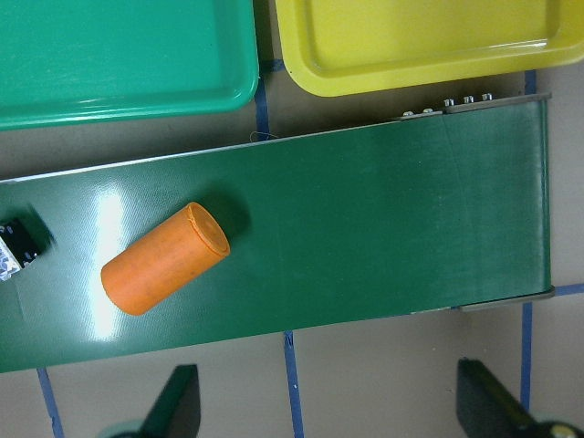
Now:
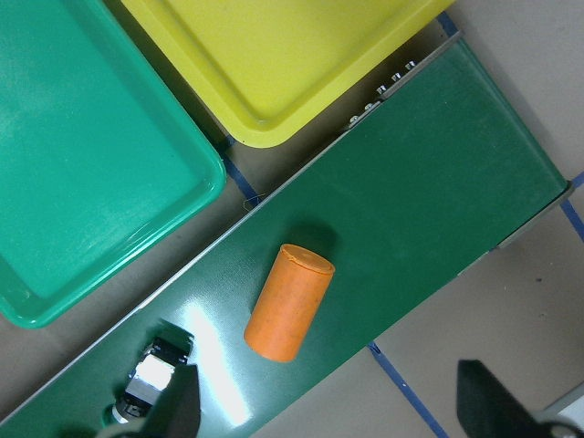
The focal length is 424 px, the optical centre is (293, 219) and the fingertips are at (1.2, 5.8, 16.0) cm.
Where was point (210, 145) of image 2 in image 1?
[256, 56]
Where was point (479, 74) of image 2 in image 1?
[540, 142]
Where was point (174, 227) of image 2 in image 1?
[167, 114]
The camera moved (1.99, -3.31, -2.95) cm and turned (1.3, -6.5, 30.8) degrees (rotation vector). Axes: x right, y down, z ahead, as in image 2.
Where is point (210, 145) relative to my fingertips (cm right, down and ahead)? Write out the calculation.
Match in image 1: (256, 56)
Lens distortion: small
Corrected for the turn = (256, 56) rotated by (-1.3, 6.5, -30.8) degrees = (228, 97)
Disparity in y = 97 - 145 = -48 px
Pixels from centre = 97 - 219 = -122 px
Depth = (focal length * move down - pixels from centre * move ahead) / disparity = (424 * (-3.31) - (-122) * (-2.95)) / (-48) = (-1403.44 - 359.9) / (-48) = -1763.34 / (-48) = 36.7 cm
Right of the camera = (x - centre x) * depth / focal length = (210 - 293) * 36.7 / 424 = -7.2 cm
Down from the camera = (y - centre y) * depth / focal length = (145 - 219) * 36.7 / 424 = -6.4 cm
From the fingertips = (right, down, depth) - fingertips = (-7.2, -6.4, 36.7) - (1.2, 5.8, 16.0) = (-8.4, -12.2, 20.7) cm
Between the fingers? no
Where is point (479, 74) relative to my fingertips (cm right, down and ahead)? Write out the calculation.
Match in image 1: (540, 142)
Lens distortion: small
Corrected for the turn = (540, 142) rotated by (-1.3, 6.5, -30.8) degrees = (526, 11)
Disparity in y = 11 - 74 = -63 px
Pixels from centre = 11 - 219 = -208 px
Depth = (focal length * move down - pixels from centre * move ahead) / disparity = (424 * (-3.31) - (-208) * (-2.95)) / (-63) = (-1403.44 - 613.6) / (-63) = -2017.04 / (-63) = 32.0 cm
Right of the camera = (x - centre x) * depth / focal length = (479 - 293) * 32.0 / 424 = 14.0 cm
Down from the camera = (y - centre y) * depth / focal length = (74 - 219) * 32.0 / 424 = -10.9 cm
From the fingertips = (right, down, depth) - fingertips = (14.0, -10.9, 32.0) - (1.2, 5.8, 16.0) = (12.8, -16.7, 16.0) cm
Between the fingers? no
